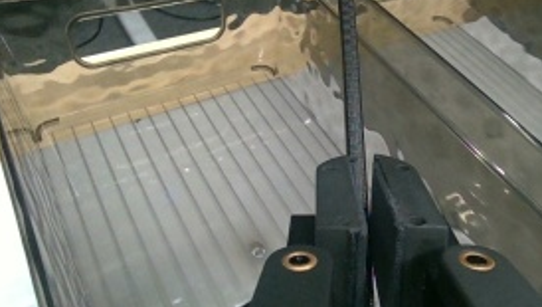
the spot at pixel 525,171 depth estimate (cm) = 17.5
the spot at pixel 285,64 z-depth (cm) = 29.5
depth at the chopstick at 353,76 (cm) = 12.7
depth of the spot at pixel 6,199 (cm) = 22.4
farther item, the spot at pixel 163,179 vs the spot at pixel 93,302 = spot at pixel 163,179
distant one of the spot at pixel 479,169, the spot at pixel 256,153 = spot at pixel 256,153
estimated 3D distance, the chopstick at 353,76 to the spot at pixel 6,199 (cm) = 18.6
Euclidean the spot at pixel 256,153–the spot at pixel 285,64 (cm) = 7.7
